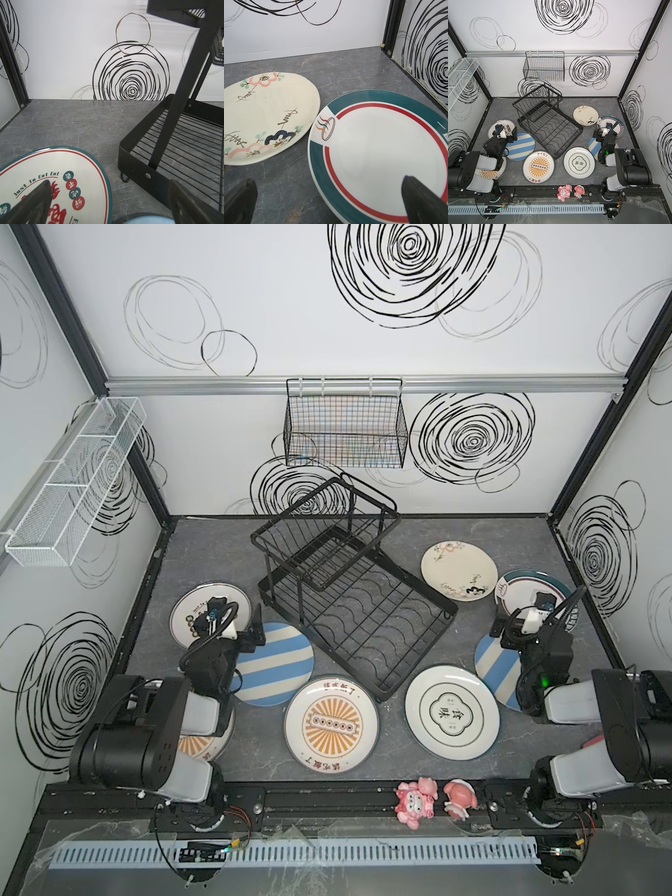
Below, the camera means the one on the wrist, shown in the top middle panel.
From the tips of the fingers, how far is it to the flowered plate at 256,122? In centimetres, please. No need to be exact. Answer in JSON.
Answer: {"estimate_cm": 19}
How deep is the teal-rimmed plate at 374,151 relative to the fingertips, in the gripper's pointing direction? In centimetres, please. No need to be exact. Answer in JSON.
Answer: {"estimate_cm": 9}
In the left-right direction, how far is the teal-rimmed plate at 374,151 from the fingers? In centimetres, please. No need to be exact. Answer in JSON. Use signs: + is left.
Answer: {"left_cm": -6}
